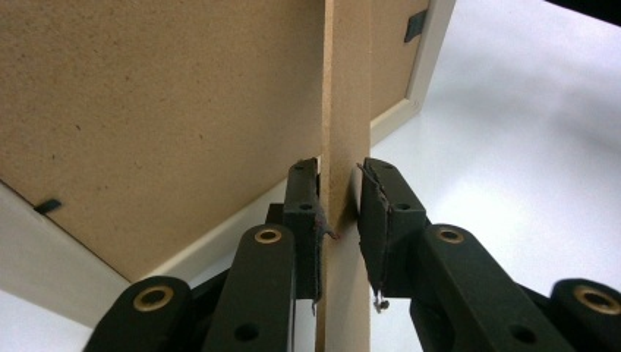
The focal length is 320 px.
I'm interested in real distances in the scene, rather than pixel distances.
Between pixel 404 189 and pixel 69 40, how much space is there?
4.16 inches

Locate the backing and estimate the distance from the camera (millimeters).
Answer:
(160, 110), 123 millimeters

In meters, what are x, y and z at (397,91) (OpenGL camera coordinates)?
(0.065, 0.061, -0.233)

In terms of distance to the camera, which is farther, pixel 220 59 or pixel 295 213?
pixel 220 59

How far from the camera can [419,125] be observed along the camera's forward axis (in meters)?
0.249

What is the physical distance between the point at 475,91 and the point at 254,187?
214 millimetres

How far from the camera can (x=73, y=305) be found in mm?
135

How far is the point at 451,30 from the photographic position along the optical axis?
327 mm

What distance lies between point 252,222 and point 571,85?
1.009 ft

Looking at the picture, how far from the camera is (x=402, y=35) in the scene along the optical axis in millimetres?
200

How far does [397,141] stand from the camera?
9.41 inches

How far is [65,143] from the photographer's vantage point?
0.106 meters

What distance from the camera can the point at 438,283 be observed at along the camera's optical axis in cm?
6.2

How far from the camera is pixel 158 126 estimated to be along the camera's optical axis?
12.6 cm

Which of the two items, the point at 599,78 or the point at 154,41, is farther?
the point at 599,78

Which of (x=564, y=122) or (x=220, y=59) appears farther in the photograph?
(x=564, y=122)

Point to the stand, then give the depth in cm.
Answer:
[344,110], 9.8 cm

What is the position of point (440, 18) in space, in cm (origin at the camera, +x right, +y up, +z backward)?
(8.8, 10.5, -21.1)

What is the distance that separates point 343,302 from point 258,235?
0.109 ft
